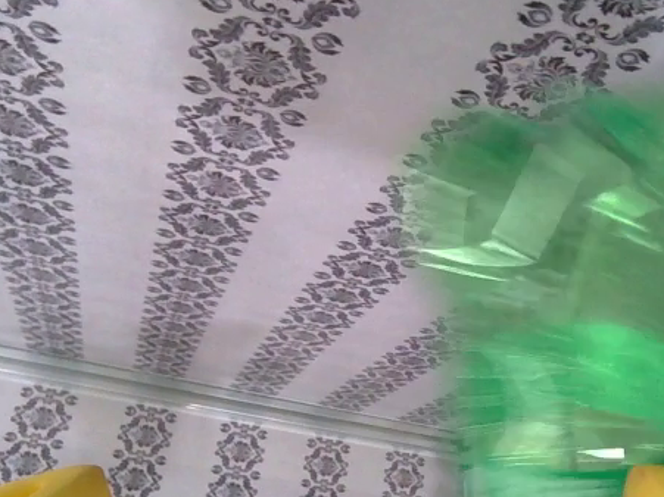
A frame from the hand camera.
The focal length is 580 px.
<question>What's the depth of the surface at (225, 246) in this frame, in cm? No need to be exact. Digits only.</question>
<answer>48</answer>
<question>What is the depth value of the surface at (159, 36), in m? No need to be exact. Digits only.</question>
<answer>0.30</answer>
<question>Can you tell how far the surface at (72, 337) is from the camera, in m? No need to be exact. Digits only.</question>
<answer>0.72</answer>
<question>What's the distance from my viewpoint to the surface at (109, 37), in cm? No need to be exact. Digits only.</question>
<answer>31</answer>
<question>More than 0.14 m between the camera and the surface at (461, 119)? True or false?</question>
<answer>true</answer>
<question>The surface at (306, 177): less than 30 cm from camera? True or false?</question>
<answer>false</answer>
